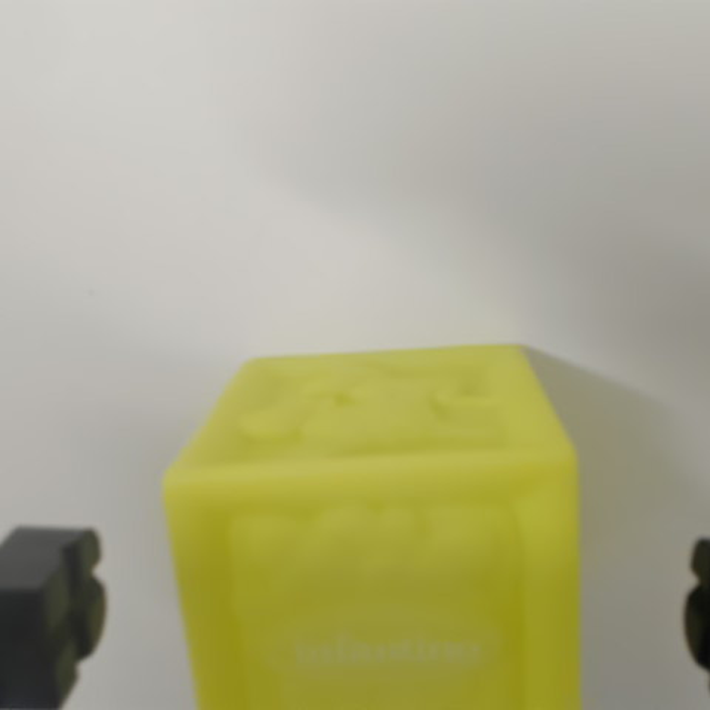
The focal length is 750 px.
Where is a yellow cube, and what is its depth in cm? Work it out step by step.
Position in the image: (372, 506)
Opposite edges: (172, 531), (577, 527)
Size in pixels = √((577 − 172)² + (531 − 527)²) = 405 px
Physical size ≈ 5.3 cm
Distance from the camera = focal length × physical size ÷ size in pixels = 750 × 5.3 ÷ 405 = 9.8 cm
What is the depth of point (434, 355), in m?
0.14
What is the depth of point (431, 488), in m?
0.10
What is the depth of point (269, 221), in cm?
13.6
